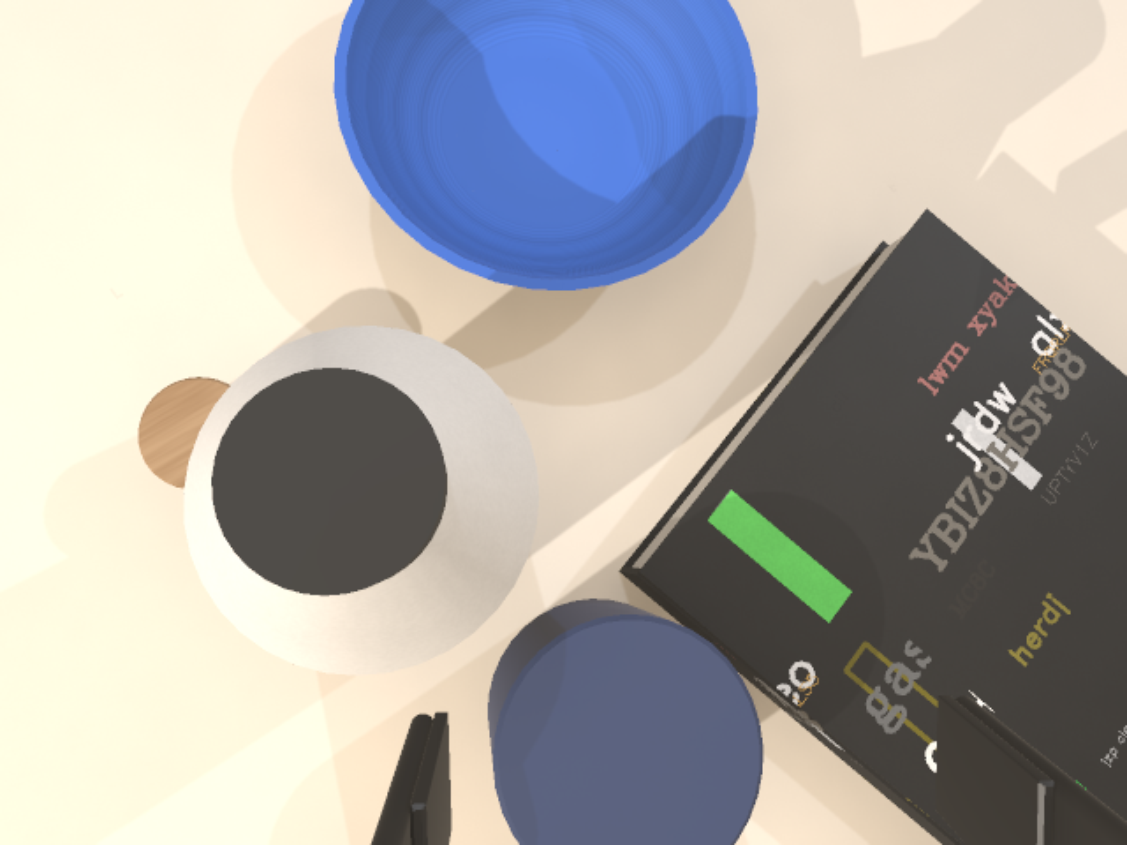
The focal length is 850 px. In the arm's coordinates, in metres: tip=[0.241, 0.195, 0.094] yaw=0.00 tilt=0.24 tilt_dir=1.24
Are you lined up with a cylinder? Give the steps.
Cylinder: at (620, 733)
Where the gripper would land: (616, 684)
Error right in the image ~ 0.001 m
Error up in the image ~ -0.010 m
Image right, in the arm's axes = (cos(yaw), sin(yaw)) = (cos(0.00), sin(0.00)) = (1.000, 0.000)
Image up, in the arm's axes = (-sin(yaw), cos(yaw)) = (0.000, 1.000)
Move = error right * image right + error up * image up = 0.001 * (1.000, 0.000) + (-0.010) * (0.000, 1.000) = (0.001, -0.010) m
Target = tip + move = (0.241, 0.195) + (0.001, -0.010) = (0.242, 0.185) m
Distance to move = sqrt(0.001**2 + (-0.010)**2) = 0.010 m
Lined up (within 0.02 m)? 0.010 < 0.02, so yes
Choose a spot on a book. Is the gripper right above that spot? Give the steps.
Book: at (920, 527)
Where the gripper would land: (616, 684)
Error right in the image ~ 0.087 m
Error up in the image ~ 0.032 m
Image right, in the arm's axes = (cos(yaw), sin(yaw)) = (cos(0.00), sin(0.00)) = (1.000, 0.000)
Image up, in the arm's axes = (-sin(yaw), cos(yaw)) = (0.000, 1.000)
Move = error right * image right + error up * image up = 0.087 * (1.000, 0.000) + 0.032 * (0.000, 1.000) = (0.087, 0.032) m
Target = tip + move = (0.241, 0.195) + (0.087, 0.032) = (0.328, 0.227) m
Distance to move = sqrt(0.087**2 + 0.032**2) = 0.093 m
Lined up (within 0.02 m)? 0.093 >= 0.02, so no
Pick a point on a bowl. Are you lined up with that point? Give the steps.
Bowl: at (548, 129)
Where the gripper would land: (616, 684)
Error right in the image ~ -0.006 m
Error up in the image ~ 0.151 m
Image right, in the arm's axes = (cos(yaw), sin(yaw)) = (cos(0.00), sin(0.00)) = (1.000, 0.000)
Image up, in the arm's axes = (-sin(yaw), cos(yaw)) = (0.000, 1.000)
Move = error right * image right + error up * image up = -0.006 * (1.000, 0.000) + 0.151 * (0.000, 1.000) = (-0.006, 0.151) m
Target = tip + move = (0.241, 0.195) + (-0.006, 0.151) = (0.235, 0.346) m
Distance to move = sqrt((-0.006)**2 + 0.151**2) = 0.151 m
Lined up (within 0.02 m)? 0.151 >= 0.02, so no
